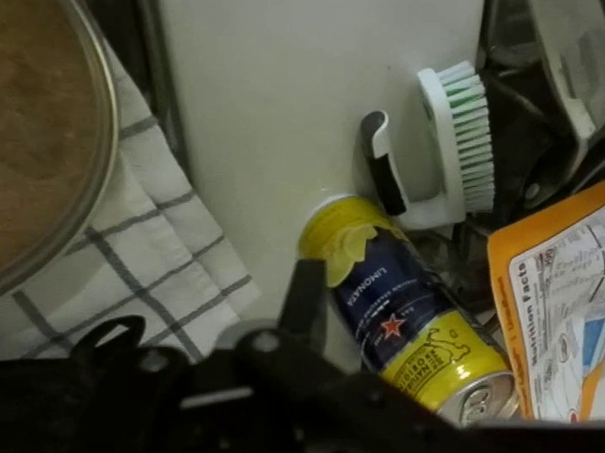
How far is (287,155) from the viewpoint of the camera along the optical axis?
32.7 centimetres

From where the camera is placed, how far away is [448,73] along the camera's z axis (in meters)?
0.314

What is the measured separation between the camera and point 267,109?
308 millimetres

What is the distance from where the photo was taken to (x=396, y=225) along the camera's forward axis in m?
0.347

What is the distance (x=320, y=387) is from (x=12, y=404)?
21.6cm

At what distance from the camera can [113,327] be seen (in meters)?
0.262

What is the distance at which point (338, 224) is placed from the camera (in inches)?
13.32

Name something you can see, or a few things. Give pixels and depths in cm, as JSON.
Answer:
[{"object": "white brush", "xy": [457, 142], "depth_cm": 32.3}]

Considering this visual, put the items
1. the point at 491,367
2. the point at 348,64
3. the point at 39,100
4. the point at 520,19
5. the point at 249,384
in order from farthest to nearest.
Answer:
the point at 520,19
the point at 348,64
the point at 491,367
the point at 39,100
the point at 249,384

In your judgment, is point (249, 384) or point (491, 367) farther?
point (491, 367)

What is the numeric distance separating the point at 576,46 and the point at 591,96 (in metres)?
0.033

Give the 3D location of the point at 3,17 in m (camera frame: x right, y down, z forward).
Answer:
(-0.088, -0.062, 0.196)

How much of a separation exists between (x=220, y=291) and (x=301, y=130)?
0.304 ft

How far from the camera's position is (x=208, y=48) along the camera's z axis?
279 mm

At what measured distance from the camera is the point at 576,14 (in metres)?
0.201

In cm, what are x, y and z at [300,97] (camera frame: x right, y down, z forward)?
(0.0, -6.4, 31.1)

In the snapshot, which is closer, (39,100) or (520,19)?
(39,100)
